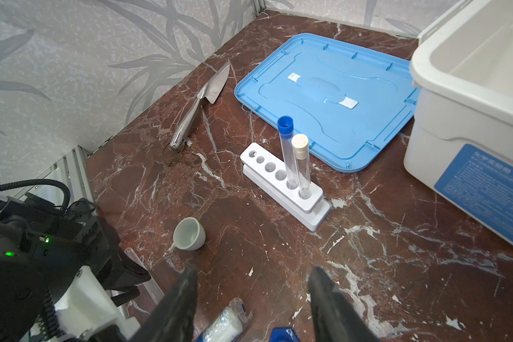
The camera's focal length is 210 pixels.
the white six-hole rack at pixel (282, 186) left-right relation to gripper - Right
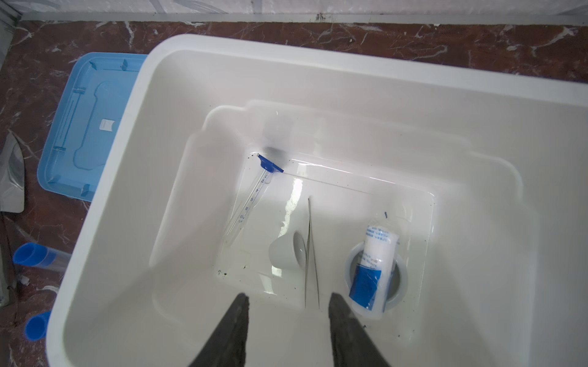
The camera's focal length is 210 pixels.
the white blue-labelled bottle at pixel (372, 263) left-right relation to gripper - Right
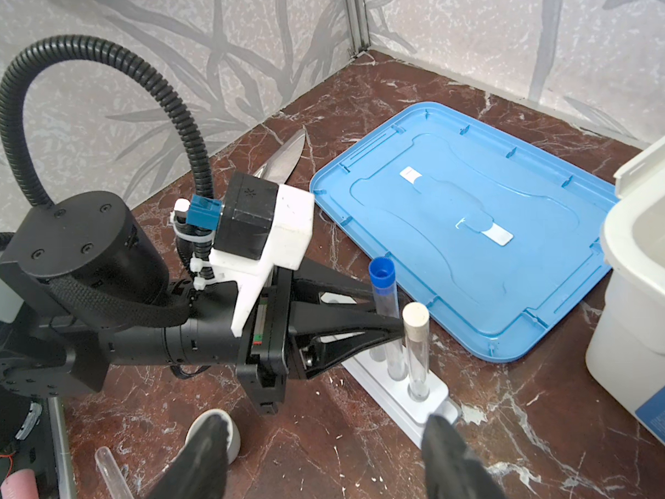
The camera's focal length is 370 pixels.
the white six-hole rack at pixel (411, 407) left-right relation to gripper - Right
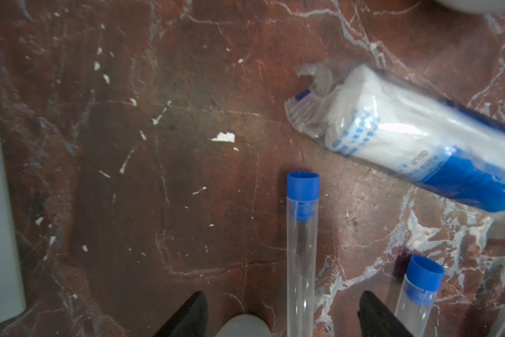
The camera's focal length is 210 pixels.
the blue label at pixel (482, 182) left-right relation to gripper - Right
